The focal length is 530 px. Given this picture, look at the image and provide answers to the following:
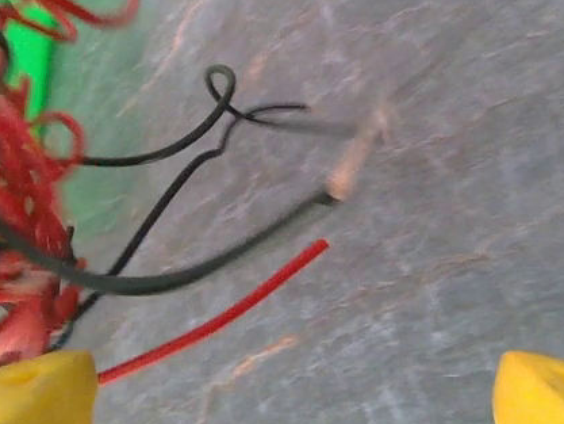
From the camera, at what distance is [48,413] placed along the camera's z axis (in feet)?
0.259

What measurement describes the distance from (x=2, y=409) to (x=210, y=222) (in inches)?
10.68

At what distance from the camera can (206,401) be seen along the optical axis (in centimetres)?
31.7

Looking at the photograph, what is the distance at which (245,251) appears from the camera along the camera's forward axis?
0.301 metres

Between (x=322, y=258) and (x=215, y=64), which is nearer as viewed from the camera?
(x=322, y=258)

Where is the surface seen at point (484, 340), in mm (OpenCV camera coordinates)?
(78, 49, 203)

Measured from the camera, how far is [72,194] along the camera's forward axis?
20.07 inches

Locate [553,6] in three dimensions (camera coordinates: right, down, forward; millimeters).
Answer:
(108, -81, 200)

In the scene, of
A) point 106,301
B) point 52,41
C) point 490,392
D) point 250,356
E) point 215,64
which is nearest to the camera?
point 490,392

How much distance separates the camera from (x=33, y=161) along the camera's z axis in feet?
0.379

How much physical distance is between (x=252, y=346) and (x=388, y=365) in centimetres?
9.0

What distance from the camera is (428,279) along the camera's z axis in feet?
0.736

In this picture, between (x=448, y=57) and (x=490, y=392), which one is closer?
(x=490, y=392)

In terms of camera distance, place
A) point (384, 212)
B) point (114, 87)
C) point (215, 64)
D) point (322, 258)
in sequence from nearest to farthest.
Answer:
point (384, 212) → point (322, 258) → point (215, 64) → point (114, 87)

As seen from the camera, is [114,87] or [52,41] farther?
[52,41]

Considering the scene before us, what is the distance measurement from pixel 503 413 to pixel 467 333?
0.401 ft

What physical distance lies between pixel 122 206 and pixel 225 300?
158 millimetres

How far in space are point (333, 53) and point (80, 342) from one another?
317mm

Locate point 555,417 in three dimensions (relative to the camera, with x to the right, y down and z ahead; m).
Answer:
(0.038, 0.029, 0.075)

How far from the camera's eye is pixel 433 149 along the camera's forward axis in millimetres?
231

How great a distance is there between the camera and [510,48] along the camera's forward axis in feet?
0.694

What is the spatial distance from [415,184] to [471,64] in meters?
0.058

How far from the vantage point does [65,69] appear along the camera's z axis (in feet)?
1.907
